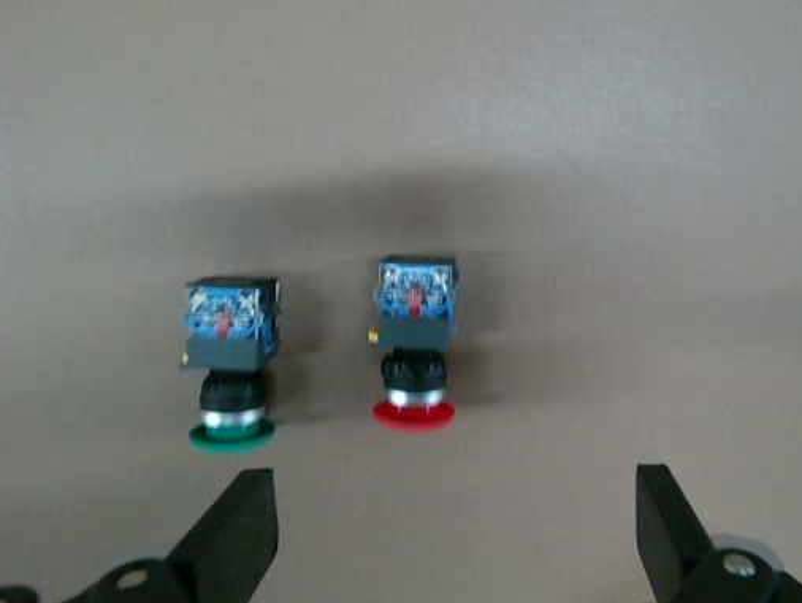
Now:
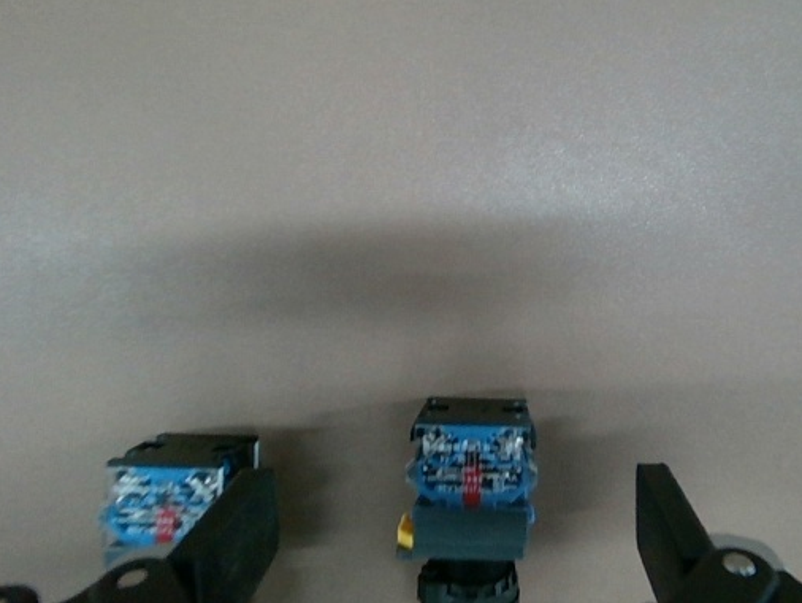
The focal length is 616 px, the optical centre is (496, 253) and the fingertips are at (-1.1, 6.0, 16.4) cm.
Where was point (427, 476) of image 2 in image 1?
[387, 297]
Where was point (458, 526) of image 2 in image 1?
[406, 328]
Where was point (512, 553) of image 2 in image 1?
[438, 343]
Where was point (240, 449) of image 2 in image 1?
[267, 283]
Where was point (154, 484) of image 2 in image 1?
[216, 298]
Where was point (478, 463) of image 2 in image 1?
[419, 288]
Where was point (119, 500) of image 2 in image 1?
[194, 308]
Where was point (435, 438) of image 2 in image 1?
[391, 273]
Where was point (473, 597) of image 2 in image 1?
[415, 371]
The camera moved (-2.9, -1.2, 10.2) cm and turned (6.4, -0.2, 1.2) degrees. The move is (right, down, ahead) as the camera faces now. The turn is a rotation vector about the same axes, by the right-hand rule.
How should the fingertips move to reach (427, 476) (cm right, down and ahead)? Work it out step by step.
Same point in image 1: (387, 297)
Lens distortion: small
Without the rotation = (387, 297) rotated by (-6.4, 0.2, -1.2) degrees = (389, 369)
Shift in y = 369 - 476 = -107 px
Pixels from centre = 369 - 253 = 116 px
Depth = (focal length * move down - pixels from centre * move ahead) / shift = (616 * (-1.2) - 116 * 10.2) / (-107) = (-739.2 - 1183.2) / (-107) = -1922.4 / (-107) = 18.0 cm
Right of the camera = (x - centre x) * depth / focal length = (427 - 496) * 18.0 / 616 = -2.0 cm
Down from the camera = (y - centre y) * depth / focal length = (476 - 253) * 18.0 / 616 = 6.5 cm
Offset = (right, down, depth) - fingertips = (-2.0, 6.5, 18.0) - (-1.1, 6.0, 16.4) = (-0.9, 0.5, 1.6) cm
Between the fingers? maybe
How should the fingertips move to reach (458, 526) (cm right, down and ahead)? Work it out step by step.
Same point in image 1: (406, 328)
Lens distortion: small
Without the rotation = (406, 328) rotated by (-6.4, 0.2, -1.2) degrees = (409, 401)
Shift in y = 401 - 526 = -125 px
Pixels from centre = 401 - 253 = 148 px
Depth = (focal length * move down - pixels from centre * move ahead) / shift = (616 * (-1.2) - 148 * 10.2) / (-125) = (-739.2 - 1509.6) / (-125) = -2248.8 / (-125) = 18.0 cm
Right of the camera = (x - centre x) * depth / focal length = (458 - 496) * 18.0 / 616 = -1.1 cm
Down from the camera = (y - centre y) * depth / focal length = (526 - 253) * 18.0 / 616 = 8.0 cm
Offset = (right, down, depth) - fingertips = (-1.1, 8.0, 18.0) - (-1.1, 6.0, 16.4) = (0.0, 2.0, 1.6) cm
Between the fingers? no
